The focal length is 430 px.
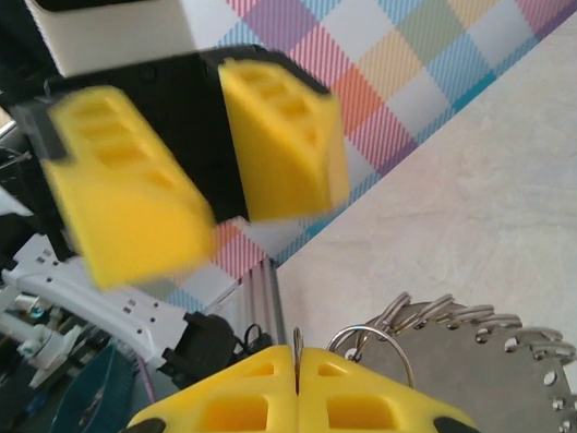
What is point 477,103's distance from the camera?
2.197ft

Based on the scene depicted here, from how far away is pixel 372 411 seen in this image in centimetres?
7.2

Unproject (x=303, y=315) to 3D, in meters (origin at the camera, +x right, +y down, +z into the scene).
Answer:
(0.022, 0.142, 0.618)

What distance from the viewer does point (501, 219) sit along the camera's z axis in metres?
0.475

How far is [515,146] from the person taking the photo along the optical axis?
537mm

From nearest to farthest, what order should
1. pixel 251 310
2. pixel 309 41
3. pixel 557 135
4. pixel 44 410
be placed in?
pixel 557 135 → pixel 309 41 → pixel 251 310 → pixel 44 410

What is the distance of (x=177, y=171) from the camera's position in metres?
0.097

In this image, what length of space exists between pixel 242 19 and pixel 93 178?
0.634 m

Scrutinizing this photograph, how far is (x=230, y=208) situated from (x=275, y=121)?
65mm

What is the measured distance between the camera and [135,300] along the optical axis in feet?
1.578

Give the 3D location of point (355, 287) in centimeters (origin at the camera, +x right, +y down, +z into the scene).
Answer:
(9.0, 9.5, 58.0)

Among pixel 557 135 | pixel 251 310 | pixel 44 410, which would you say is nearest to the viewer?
pixel 557 135

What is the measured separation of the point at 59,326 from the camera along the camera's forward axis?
1350 millimetres

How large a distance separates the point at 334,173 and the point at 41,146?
7.3 cm

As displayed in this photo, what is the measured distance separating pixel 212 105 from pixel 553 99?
0.544 metres

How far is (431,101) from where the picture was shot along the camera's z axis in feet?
2.446

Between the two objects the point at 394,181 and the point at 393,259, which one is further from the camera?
the point at 394,181

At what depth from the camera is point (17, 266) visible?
437 millimetres

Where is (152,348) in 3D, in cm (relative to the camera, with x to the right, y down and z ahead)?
(-14.9, 14.4, 47.0)

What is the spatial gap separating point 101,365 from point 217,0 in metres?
0.770

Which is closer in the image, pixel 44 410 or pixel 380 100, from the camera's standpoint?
pixel 380 100

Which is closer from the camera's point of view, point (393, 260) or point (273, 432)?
point (273, 432)

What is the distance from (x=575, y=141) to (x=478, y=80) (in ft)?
1.012
